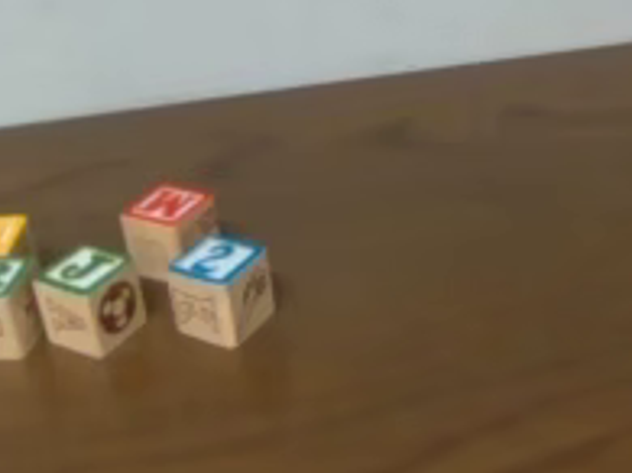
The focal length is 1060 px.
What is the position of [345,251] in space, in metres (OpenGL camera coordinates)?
(0.013, -0.006, -0.459)

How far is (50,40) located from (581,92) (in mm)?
298

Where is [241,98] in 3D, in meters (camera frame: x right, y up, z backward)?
(-0.043, 0.081, -0.618)

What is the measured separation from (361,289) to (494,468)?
0.115 m

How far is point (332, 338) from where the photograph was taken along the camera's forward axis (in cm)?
40.6

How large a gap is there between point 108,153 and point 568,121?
24.6cm

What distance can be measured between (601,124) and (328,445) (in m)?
0.270

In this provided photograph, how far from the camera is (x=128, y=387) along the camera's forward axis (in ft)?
1.291

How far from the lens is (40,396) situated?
39.6 centimetres

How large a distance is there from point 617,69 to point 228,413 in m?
0.347

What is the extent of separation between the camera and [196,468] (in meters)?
0.353

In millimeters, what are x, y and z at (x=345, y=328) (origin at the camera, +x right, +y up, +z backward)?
(12, -36, -411)

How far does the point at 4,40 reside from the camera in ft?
1.939

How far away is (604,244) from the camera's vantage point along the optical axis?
44.4 centimetres

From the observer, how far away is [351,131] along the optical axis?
56.3 centimetres

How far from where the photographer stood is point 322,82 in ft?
2.052

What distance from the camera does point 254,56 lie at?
0.614 meters
